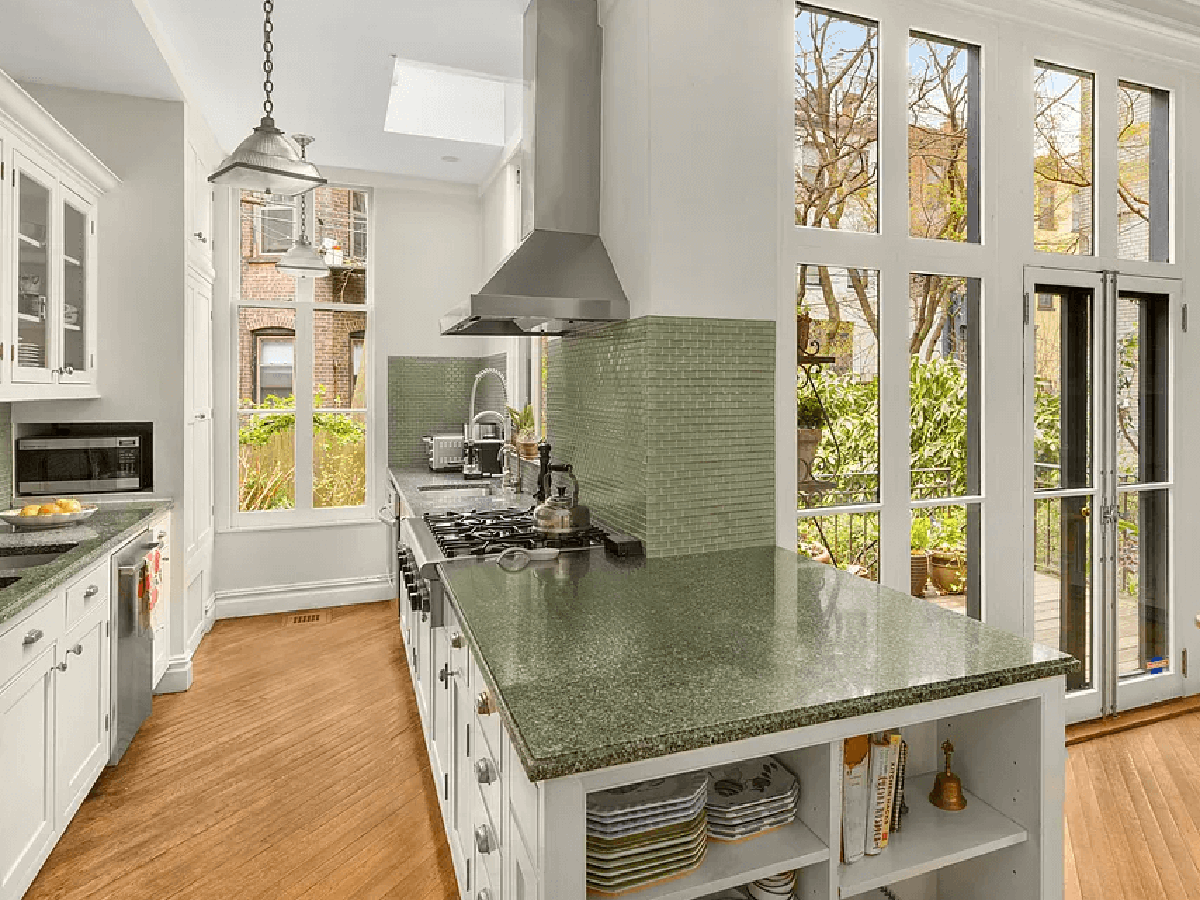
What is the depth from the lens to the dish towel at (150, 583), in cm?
314.5
